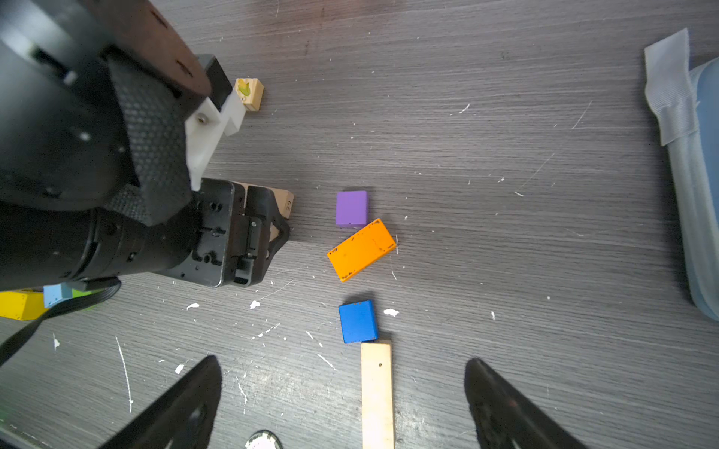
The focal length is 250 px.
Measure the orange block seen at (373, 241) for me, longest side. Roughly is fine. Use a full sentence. In the real world, the longest dimension of the orange block seen at (373, 241) is about 2 inches.
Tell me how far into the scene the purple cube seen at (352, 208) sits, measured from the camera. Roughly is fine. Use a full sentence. The camera is separated from the purple cube seen at (352, 208) by 9 inches.
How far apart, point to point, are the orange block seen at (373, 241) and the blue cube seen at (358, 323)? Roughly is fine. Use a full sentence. The distance of the orange block seen at (373, 241) from the blue cube seen at (358, 323) is about 3 inches.
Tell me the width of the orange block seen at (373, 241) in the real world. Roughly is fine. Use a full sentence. The true width of the orange block seen at (373, 241) is 1 inch.
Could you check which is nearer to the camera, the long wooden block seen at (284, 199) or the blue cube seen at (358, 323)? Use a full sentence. The long wooden block seen at (284, 199) and the blue cube seen at (358, 323) differ in depth, and the closer of them is the blue cube.
